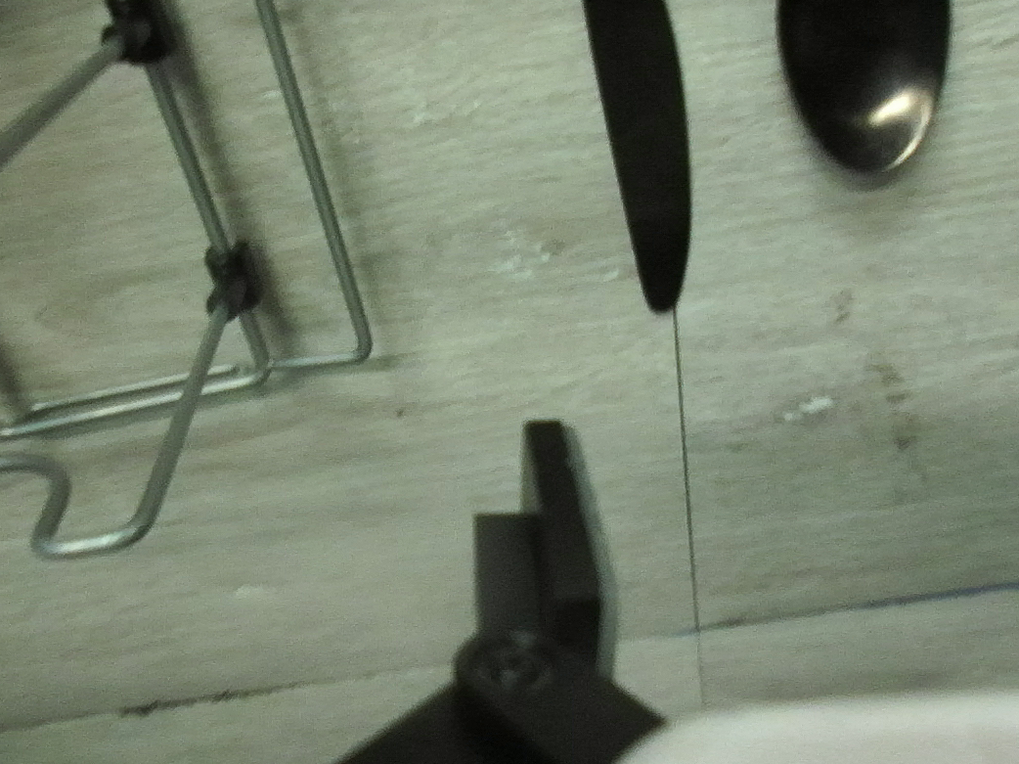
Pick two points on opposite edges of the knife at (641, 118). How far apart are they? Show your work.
Actual span ≈ 2.1 cm
Edge pixels: (606, 126), (685, 110)
Span in the image = √((685 − 606)² + (126 − 110)²) = 81 px
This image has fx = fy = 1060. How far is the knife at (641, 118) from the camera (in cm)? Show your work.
Distance from the camera = focal length × actual span / span in the image = 1060 × 2.1 / 81 = 27.5 cm
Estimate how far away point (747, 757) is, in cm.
8.0
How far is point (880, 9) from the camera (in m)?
0.259
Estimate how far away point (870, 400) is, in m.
0.336
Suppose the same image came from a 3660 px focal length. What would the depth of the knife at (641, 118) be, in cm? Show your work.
Distance from the camera = focal length × actual span / span in the image = 3660 × 2.1 / 81 = 94.9 cm
